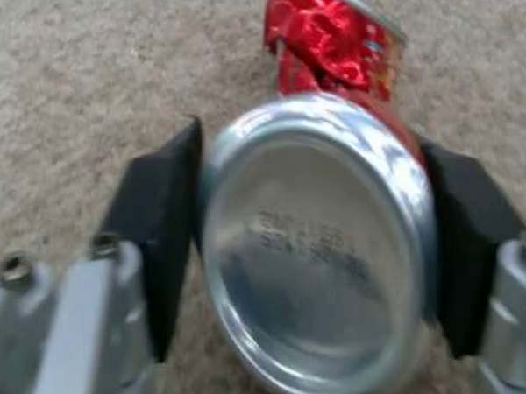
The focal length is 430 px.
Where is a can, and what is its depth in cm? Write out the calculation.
Position in the image: (319, 256)
Edges: (202, 256), (435, 252)
Span in the image = √((435 − 202)² + (256 − 252)²) = 233 px
Actual span ≈ 5.2 cm
Distance from the camera = focal length × actual span / span in the image = 430 × 5.2 / 233 = 9.6 cm
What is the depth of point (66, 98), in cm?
18.5
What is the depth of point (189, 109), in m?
0.180
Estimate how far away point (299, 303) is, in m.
0.098
